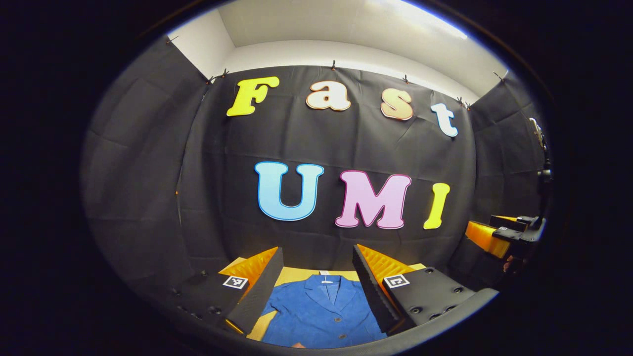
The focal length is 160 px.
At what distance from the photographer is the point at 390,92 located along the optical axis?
0.708 m

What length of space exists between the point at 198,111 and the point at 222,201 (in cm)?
68.9

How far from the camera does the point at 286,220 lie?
28.43 inches

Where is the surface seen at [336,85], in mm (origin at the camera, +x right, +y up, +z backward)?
(112, 612, -730)

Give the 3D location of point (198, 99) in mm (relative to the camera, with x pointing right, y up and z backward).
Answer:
(-794, 622, -695)

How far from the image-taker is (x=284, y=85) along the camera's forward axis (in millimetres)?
747

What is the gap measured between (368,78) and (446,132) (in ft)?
1.967

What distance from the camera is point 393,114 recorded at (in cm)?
70.2

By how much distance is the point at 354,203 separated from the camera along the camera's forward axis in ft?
2.319

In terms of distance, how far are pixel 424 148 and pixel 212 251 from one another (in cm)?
139.8

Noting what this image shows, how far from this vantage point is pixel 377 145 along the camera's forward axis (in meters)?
0.698

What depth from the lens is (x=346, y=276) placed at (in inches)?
27.32

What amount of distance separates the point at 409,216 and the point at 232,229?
0.943 m

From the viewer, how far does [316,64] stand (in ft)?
2.503

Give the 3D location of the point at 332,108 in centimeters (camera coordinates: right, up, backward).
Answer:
(8.0, 42.4, -72.9)

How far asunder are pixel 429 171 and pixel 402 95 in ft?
1.729

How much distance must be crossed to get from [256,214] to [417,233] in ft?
2.793

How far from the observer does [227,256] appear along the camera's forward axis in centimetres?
77.6
